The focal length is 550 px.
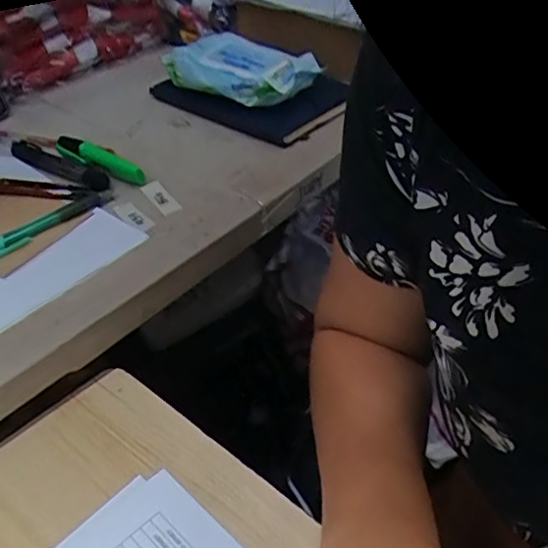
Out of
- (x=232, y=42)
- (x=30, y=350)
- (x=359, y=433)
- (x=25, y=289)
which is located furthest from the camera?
(x=232, y=42)

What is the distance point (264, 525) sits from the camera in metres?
0.339

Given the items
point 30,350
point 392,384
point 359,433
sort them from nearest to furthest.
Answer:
point 359,433 → point 392,384 → point 30,350

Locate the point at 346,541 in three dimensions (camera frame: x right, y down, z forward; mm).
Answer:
(31, 116, 238)

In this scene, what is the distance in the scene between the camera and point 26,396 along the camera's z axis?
1.225 feet

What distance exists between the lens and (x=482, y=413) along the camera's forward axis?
10.58 inches

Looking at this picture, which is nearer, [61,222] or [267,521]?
[267,521]

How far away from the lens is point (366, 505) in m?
0.249

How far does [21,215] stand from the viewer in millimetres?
506

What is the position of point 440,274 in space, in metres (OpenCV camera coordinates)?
(0.080, 0.000, 0.264)

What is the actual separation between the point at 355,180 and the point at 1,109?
0.501 meters

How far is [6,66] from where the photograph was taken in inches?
24.87

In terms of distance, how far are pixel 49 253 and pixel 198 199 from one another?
138mm

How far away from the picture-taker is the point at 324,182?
56.5 cm

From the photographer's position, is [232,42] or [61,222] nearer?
[61,222]

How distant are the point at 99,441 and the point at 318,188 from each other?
319 millimetres

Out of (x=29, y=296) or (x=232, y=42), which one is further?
(x=232, y=42)

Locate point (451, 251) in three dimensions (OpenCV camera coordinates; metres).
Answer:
(0.082, -0.010, 0.254)

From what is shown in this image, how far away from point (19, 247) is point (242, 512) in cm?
27.3

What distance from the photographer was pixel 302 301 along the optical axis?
752 millimetres

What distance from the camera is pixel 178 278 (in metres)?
0.448

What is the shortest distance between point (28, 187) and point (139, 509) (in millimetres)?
330

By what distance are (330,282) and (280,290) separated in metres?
0.394
